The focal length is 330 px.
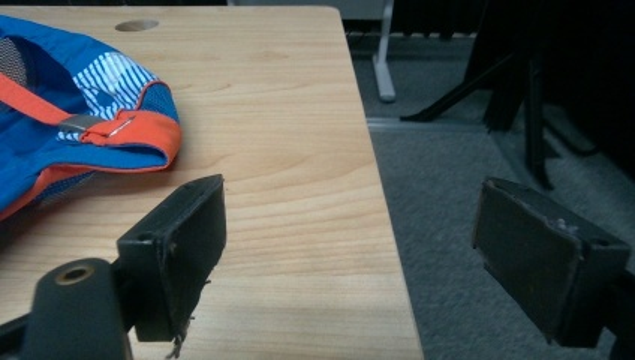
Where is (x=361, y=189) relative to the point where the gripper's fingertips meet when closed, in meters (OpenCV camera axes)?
(0.016, -0.004, 0.064)

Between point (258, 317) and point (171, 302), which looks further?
point (258, 317)

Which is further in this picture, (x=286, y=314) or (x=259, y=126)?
(x=259, y=126)

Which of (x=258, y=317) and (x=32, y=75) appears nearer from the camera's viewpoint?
(x=258, y=317)

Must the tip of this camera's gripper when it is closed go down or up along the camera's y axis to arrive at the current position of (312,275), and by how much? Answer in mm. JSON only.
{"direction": "down", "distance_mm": 31}

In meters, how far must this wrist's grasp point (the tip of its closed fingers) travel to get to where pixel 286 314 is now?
0.05

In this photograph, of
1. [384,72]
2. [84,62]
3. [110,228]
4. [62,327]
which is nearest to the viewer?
[62,327]

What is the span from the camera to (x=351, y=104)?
24.6 cm

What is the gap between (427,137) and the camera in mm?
1244

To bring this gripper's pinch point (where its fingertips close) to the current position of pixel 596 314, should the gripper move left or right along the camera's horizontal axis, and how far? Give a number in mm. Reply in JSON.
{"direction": "right", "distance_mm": 47}

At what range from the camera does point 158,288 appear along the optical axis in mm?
64

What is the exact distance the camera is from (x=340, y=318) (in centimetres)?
12.3

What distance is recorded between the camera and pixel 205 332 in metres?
0.12

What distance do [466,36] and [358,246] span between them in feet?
7.49

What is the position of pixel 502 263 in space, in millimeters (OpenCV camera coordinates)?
(49, 22, 85)

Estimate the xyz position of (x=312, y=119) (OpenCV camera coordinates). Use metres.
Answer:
(-0.003, -0.043, 0.228)

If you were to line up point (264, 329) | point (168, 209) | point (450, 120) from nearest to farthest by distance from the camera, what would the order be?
1. point (168, 209)
2. point (264, 329)
3. point (450, 120)

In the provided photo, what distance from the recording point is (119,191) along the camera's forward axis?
6.85 inches

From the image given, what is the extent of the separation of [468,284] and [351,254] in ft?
2.50

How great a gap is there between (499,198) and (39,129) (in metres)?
0.26

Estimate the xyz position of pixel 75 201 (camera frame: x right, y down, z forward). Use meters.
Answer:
(-0.125, 0.011, 0.168)

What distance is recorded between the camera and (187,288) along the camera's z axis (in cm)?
7.4

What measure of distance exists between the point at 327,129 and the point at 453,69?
5.678 ft

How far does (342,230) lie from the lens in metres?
0.15

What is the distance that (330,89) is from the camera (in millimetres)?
263

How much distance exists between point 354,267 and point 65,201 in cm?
15.2

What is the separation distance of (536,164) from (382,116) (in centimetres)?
57.4
